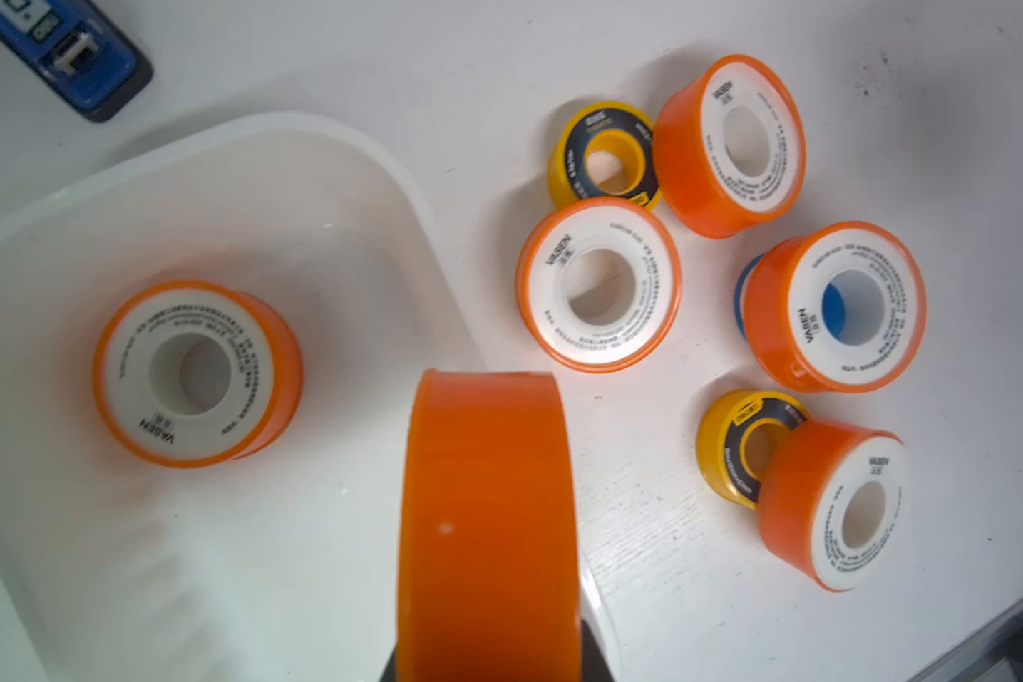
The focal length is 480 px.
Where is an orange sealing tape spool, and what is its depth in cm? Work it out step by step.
Pixel: (489, 614)
Endpoints: (399, 567), (578, 567)
Apparent size = 578 - 399 = 179 px
Actual size ≈ 2.6 cm
Distance = focal length · actual size / apparent size = 480 · 2.6 / 179 = 7.0 cm
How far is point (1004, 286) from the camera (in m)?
0.270
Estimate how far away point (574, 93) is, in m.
0.240
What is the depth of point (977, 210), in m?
0.269
